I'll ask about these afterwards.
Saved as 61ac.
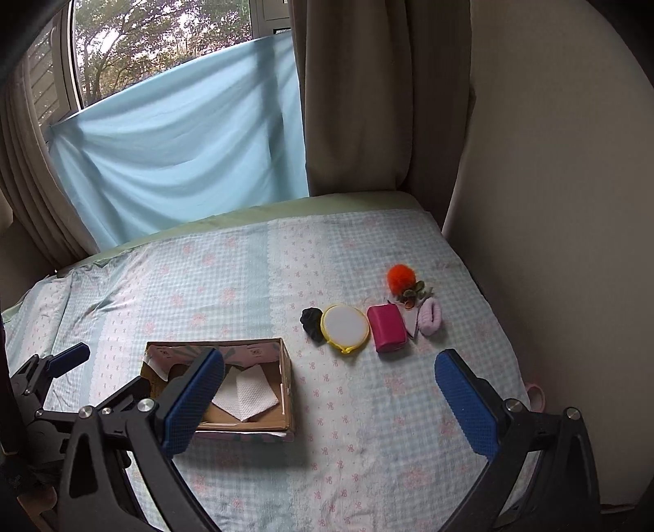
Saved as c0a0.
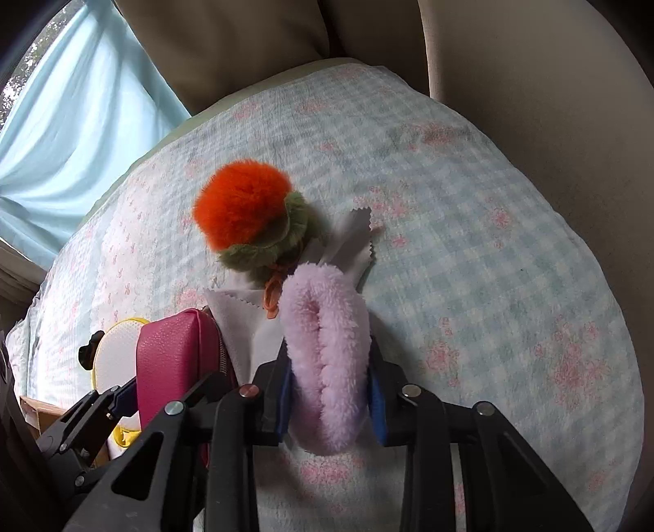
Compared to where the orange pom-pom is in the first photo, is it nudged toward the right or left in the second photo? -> left
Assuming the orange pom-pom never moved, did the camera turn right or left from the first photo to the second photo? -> right
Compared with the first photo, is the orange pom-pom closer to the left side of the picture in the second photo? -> yes
